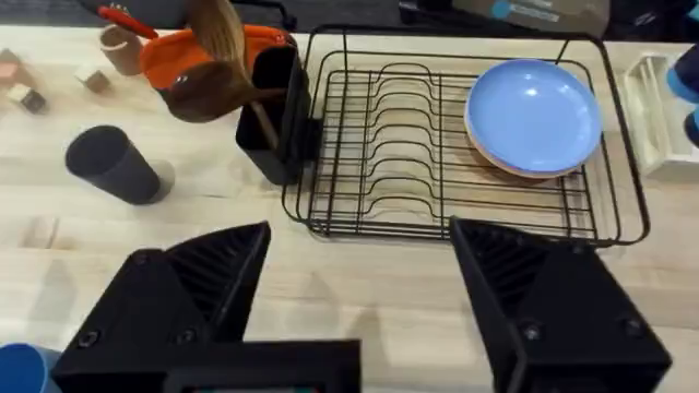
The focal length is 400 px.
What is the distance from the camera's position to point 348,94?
62.5cm

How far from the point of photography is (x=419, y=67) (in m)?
0.642

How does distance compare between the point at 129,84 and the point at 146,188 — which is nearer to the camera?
the point at 146,188

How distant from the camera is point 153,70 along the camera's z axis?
59.2 centimetres

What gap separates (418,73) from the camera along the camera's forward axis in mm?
635

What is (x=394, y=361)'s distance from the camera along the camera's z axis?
463mm

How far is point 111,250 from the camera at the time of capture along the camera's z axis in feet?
1.749

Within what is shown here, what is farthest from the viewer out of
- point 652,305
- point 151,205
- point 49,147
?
point 49,147

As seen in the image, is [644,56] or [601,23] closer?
[644,56]

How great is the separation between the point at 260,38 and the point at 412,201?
32.0 cm

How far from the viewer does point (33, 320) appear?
49.8 centimetres

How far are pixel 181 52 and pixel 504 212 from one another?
0.508m

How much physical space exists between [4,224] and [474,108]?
67.2 centimetres

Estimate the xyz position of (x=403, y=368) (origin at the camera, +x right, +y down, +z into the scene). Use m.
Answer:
(0.057, 0.205, 0.460)

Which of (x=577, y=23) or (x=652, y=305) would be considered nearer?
(x=652, y=305)

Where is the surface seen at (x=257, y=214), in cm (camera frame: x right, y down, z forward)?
(-13.3, 3.3, 54.8)

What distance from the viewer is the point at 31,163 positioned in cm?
59.7

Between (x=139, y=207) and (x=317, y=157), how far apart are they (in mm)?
259

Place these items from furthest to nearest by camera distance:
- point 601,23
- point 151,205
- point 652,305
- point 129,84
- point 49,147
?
point 601,23 > point 129,84 > point 49,147 > point 151,205 > point 652,305

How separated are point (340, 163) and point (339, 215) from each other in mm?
80

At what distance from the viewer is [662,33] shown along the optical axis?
1647 mm

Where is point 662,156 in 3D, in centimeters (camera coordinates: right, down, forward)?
(39.8, -4.4, 51.4)

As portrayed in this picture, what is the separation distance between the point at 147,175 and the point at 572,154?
560 millimetres
